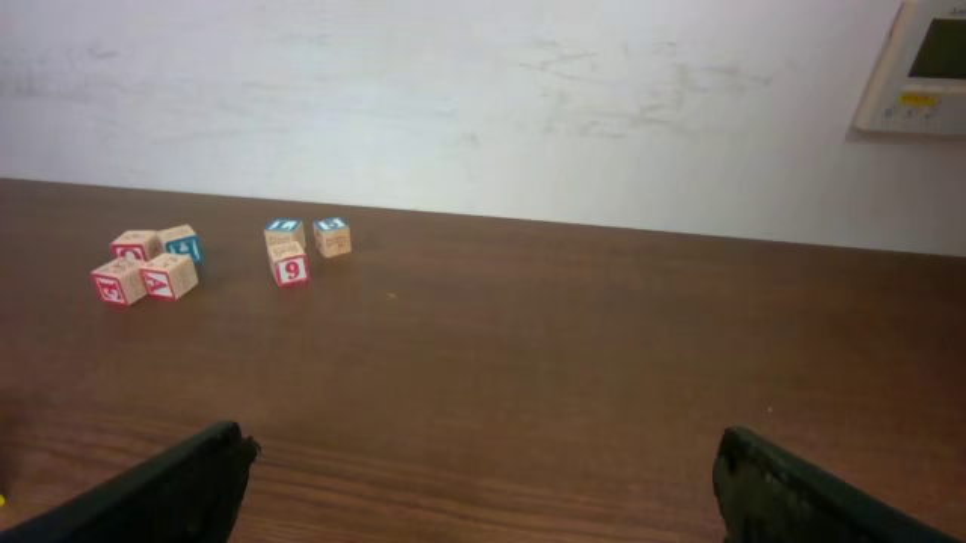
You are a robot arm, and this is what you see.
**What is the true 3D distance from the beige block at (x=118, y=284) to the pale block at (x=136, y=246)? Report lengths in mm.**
63 mm

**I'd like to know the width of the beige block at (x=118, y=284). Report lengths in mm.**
39 mm

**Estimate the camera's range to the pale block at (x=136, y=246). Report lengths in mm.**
466 mm

